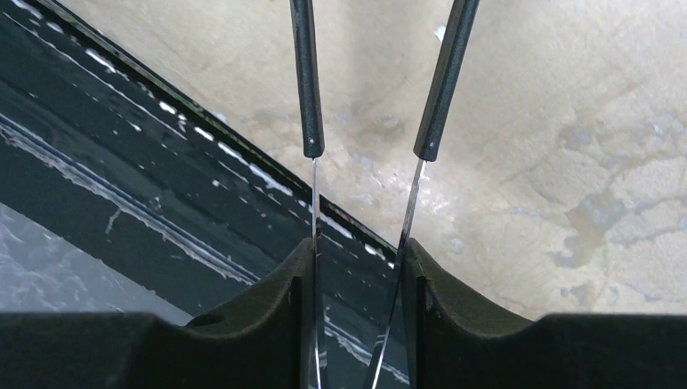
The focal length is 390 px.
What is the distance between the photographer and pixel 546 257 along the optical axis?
8.08 inches

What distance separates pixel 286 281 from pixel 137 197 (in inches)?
5.97

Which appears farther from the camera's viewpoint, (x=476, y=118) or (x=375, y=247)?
(x=375, y=247)

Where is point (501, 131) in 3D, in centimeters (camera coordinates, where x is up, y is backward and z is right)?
(3.0, -17.9, 7.5)

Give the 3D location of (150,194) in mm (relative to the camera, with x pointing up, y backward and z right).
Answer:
(0, -212, -104)

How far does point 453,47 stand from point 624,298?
0.186m

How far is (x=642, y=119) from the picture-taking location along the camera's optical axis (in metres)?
0.169

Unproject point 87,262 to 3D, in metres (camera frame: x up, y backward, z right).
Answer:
(-0.040, -0.234, -0.153)

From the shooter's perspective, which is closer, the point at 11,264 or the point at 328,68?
the point at 328,68

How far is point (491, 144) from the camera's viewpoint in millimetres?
183

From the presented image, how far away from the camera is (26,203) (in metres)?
0.220

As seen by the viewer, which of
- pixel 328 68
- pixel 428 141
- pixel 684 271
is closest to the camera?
pixel 428 141

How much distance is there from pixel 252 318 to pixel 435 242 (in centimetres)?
15.2

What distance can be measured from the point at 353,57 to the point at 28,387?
0.541ft

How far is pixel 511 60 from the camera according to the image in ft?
0.544

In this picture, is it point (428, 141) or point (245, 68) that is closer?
point (428, 141)

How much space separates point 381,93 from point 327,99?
0.026 meters

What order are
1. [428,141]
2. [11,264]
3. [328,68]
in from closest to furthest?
[428,141] < [328,68] < [11,264]

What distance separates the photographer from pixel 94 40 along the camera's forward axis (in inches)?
7.28

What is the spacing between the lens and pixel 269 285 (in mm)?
97

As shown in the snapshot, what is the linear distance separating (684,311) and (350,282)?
19.6 cm

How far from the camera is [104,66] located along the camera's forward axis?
0.188 m

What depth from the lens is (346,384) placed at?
0.251 metres
